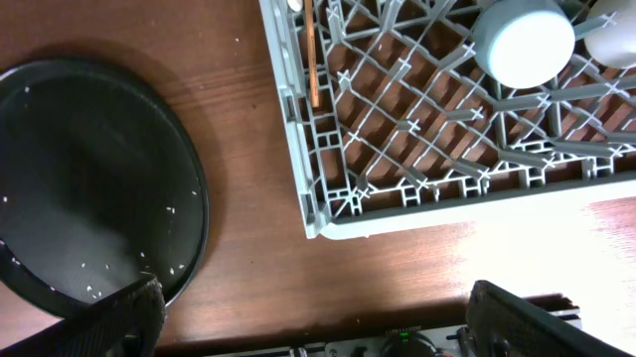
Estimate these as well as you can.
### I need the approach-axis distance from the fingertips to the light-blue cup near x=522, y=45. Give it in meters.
0.196

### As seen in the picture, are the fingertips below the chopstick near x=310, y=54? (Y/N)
Y

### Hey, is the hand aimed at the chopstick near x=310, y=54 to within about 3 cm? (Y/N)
N

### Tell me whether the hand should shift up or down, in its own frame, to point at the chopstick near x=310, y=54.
up

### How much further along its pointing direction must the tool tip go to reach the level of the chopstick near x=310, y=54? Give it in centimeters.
29.3

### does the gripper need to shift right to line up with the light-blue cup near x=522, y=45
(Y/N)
Y

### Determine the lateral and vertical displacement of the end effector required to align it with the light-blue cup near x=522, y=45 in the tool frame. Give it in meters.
0.159 to the right, 0.062 up

